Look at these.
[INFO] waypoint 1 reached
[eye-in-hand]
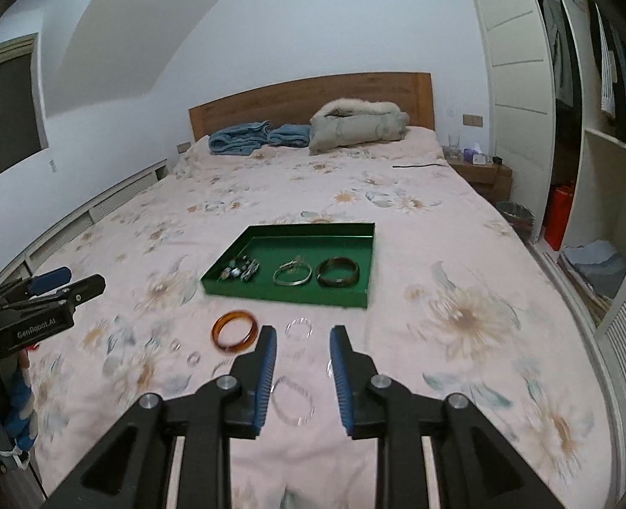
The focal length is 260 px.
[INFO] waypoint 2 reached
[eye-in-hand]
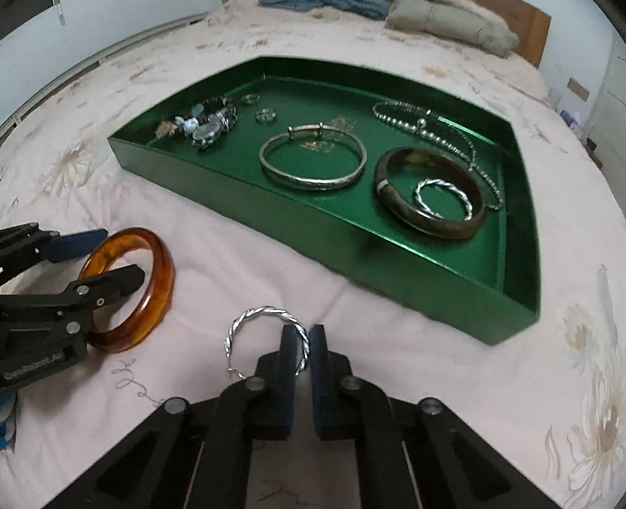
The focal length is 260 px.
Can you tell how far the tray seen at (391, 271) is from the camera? 0.10 m
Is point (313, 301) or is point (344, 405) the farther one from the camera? point (313, 301)
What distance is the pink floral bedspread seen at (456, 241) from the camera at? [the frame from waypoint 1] 0.49 m
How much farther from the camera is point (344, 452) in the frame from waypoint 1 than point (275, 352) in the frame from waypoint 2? 0.11 m
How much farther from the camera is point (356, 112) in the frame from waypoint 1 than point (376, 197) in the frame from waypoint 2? 1.14 m
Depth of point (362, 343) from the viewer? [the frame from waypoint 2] 0.10 m
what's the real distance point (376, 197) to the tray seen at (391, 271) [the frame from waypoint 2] 0.06 m
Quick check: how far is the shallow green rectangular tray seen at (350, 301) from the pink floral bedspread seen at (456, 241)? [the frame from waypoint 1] 0.29 m
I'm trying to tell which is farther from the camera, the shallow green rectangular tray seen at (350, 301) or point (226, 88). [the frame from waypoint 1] point (226, 88)
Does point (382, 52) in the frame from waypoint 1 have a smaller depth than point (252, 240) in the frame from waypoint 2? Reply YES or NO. NO
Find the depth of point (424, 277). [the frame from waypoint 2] 0.09 m
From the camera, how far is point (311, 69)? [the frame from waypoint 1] 1.49 m
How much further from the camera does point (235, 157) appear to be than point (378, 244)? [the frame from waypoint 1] 0.98 m
